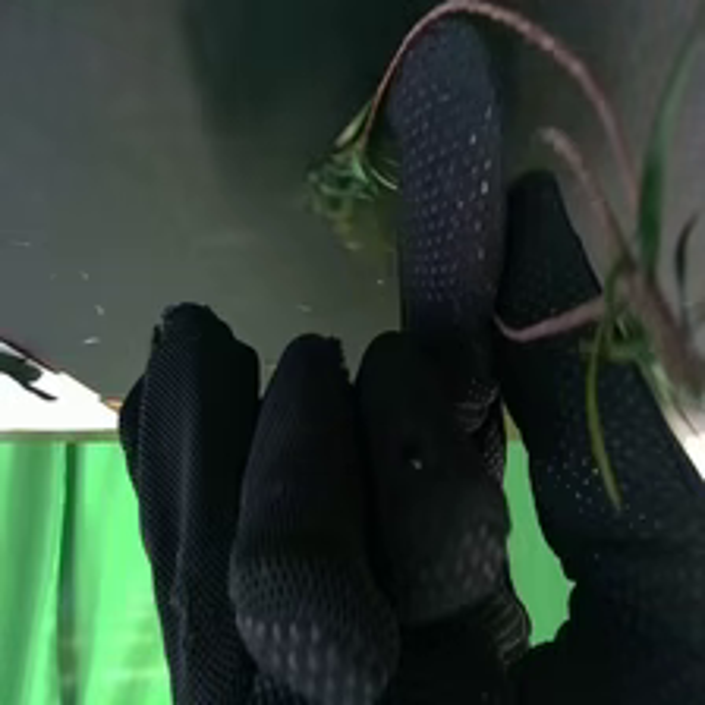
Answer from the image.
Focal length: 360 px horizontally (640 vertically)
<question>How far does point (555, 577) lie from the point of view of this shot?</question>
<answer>Roughly 115.9 centimetres from the viewpoint.</answer>
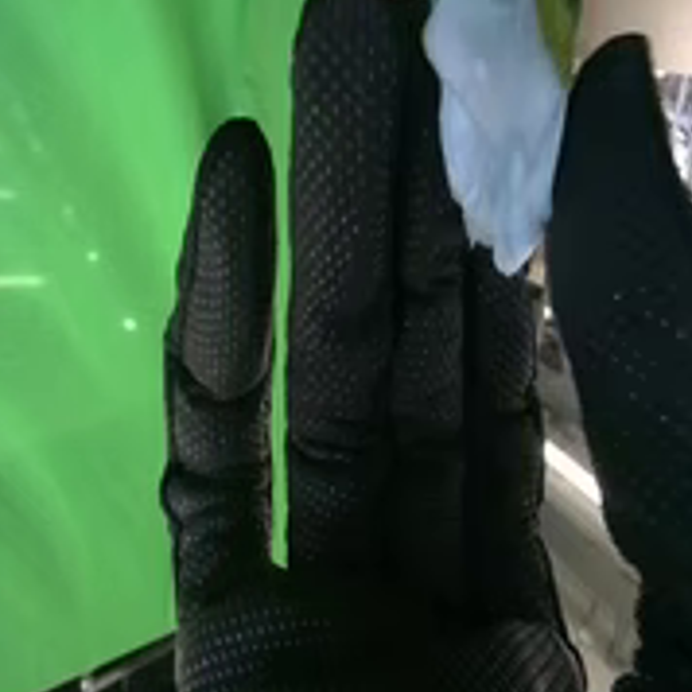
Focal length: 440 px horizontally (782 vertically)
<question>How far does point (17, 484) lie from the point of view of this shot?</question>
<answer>Roughly 92.8 centimetres from the viewpoint.</answer>
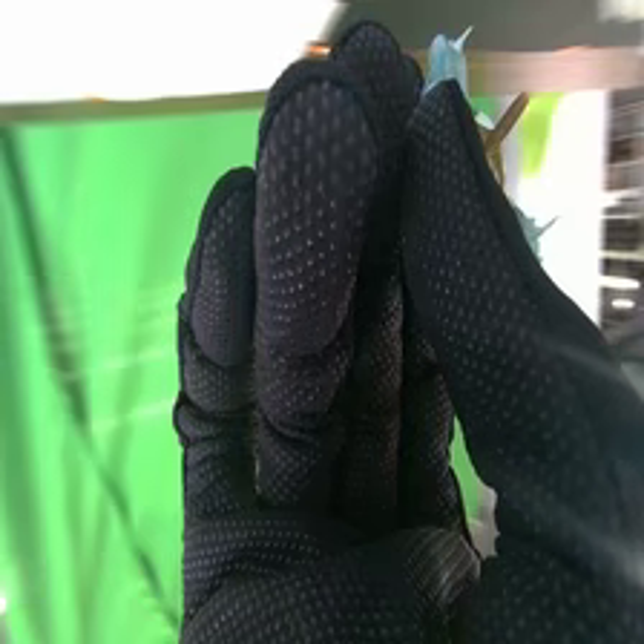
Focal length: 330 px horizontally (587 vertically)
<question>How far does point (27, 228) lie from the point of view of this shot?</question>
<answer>Roughly 94.7 centimetres from the viewpoint.</answer>
